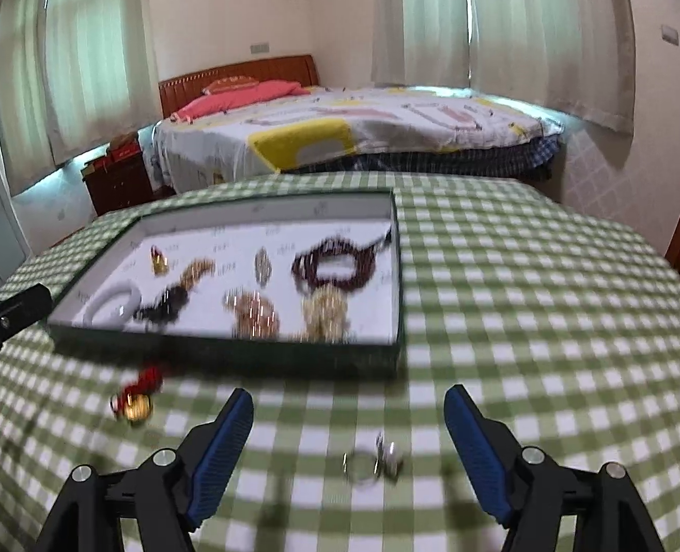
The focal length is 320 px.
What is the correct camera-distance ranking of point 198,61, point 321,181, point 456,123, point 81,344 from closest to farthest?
1. point 81,344
2. point 321,181
3. point 456,123
4. point 198,61

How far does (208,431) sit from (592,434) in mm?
194

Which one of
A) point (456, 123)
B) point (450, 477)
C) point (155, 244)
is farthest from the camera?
point (456, 123)

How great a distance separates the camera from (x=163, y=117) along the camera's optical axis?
1895 millimetres

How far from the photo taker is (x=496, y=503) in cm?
5.6

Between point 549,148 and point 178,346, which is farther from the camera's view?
point 549,148

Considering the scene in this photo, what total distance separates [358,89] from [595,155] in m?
1.656

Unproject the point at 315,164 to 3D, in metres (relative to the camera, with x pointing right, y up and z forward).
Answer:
(-0.048, 0.224, 0.609)

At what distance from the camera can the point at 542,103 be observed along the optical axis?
1.088 metres

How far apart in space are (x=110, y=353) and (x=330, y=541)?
211mm

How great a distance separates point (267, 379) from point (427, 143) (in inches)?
29.40

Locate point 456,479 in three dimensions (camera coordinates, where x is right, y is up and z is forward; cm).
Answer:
(5.5, -9.5, 12.0)

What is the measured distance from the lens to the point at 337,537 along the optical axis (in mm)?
103

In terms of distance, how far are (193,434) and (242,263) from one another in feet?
0.732

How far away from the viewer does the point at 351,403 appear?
16.3 centimetres

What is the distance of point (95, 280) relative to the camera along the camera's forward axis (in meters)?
0.284

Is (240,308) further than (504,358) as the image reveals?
Yes

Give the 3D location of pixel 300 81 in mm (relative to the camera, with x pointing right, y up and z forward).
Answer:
(-355, 1776, 2464)

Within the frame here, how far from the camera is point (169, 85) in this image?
1852mm

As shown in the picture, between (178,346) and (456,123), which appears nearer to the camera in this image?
(178,346)

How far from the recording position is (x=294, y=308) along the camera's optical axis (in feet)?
0.755

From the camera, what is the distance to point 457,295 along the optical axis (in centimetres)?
23.0

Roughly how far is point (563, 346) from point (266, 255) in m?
0.263
